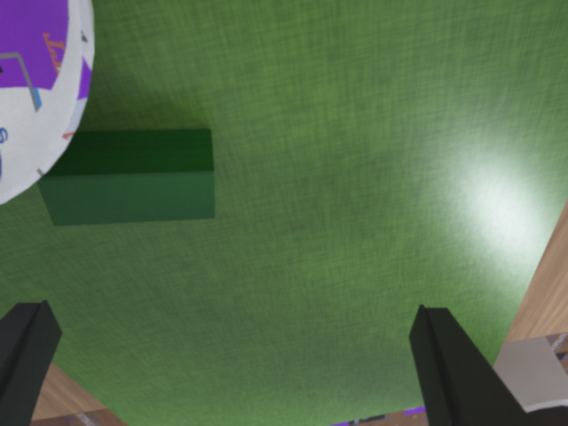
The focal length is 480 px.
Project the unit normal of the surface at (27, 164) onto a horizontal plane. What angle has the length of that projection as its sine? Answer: 82°
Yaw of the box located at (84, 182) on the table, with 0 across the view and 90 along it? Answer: 5°
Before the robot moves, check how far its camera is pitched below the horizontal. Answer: 42°
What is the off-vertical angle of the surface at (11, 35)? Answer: 58°
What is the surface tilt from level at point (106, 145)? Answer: 90°
